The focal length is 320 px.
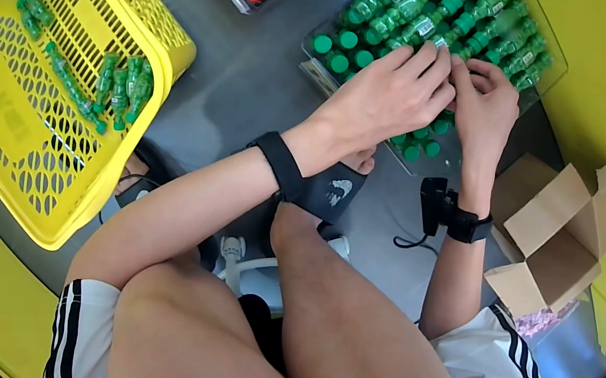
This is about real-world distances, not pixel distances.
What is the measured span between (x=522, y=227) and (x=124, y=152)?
0.515 meters

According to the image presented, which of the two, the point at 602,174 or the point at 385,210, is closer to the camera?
the point at 602,174

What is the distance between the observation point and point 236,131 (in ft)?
1.647

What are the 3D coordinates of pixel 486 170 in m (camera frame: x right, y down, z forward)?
(0.188, -0.017, 0.292)

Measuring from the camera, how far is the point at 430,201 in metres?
0.357

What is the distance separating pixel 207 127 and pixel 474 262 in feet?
1.429

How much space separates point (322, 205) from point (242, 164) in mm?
220

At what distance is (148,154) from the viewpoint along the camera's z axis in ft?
1.639

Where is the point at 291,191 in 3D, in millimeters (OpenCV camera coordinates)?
(-11, 3, 296)

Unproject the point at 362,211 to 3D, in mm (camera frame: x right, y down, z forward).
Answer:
(110, 44, 597)

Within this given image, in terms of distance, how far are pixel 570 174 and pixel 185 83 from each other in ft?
2.055

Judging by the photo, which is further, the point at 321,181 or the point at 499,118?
the point at 321,181

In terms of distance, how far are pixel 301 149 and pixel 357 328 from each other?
16.2cm

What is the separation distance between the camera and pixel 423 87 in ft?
0.906

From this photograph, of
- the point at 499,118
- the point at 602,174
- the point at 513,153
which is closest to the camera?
the point at 499,118

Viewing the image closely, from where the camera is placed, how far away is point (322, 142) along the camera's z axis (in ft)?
0.979

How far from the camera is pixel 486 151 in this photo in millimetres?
289

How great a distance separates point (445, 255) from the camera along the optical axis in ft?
1.151

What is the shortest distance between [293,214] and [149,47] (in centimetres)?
30.2

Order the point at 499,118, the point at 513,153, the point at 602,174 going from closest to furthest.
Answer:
the point at 499,118
the point at 602,174
the point at 513,153

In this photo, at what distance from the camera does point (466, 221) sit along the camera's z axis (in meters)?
0.312

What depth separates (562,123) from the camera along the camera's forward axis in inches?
16.76

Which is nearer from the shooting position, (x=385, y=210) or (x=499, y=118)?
(x=499, y=118)
